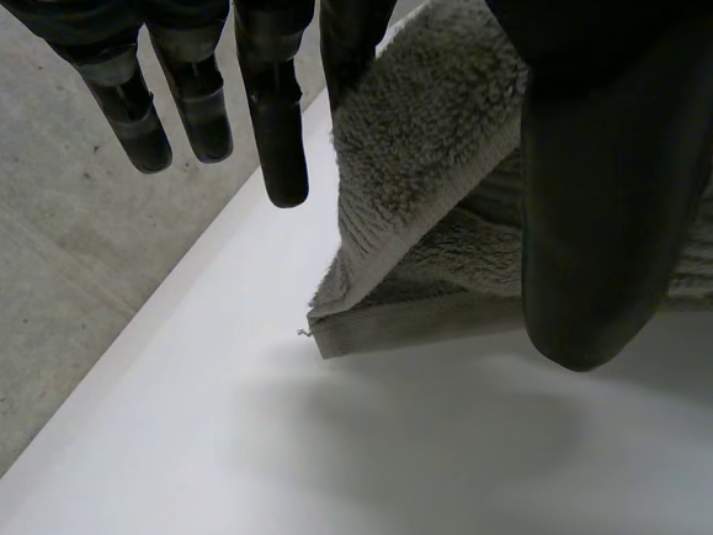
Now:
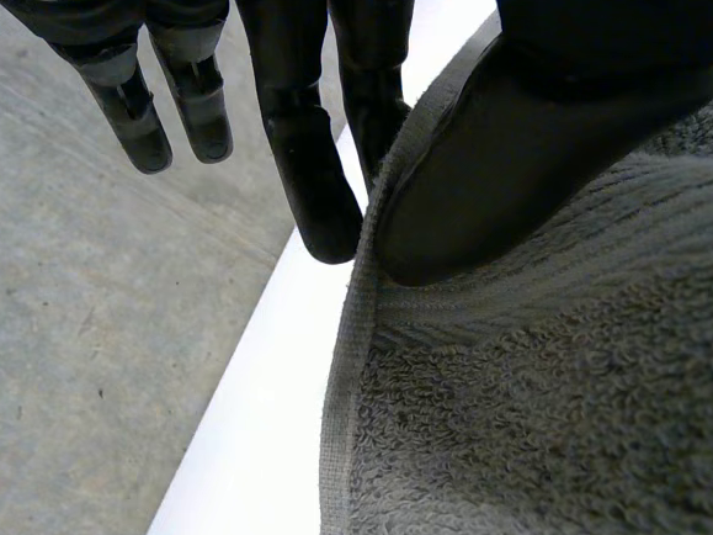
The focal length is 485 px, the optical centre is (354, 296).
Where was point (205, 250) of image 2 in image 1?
[62, 294]
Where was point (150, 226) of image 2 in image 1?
[10, 263]
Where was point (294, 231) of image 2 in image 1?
[158, 289]
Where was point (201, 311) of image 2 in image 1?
[44, 351]
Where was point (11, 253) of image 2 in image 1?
out of view
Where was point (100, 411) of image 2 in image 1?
out of view
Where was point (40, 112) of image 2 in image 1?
out of view
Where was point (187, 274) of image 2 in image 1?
[38, 314]
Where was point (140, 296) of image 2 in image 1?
out of view
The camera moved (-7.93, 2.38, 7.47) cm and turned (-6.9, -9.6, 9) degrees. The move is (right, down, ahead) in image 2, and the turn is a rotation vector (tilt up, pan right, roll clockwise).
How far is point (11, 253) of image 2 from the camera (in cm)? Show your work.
In image 1: out of view, so can't triangulate
Estimated depth ≈ 43.7 cm
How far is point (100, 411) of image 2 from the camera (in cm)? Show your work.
In image 1: out of view, so can't triangulate
Estimated depth ≈ 45.7 cm
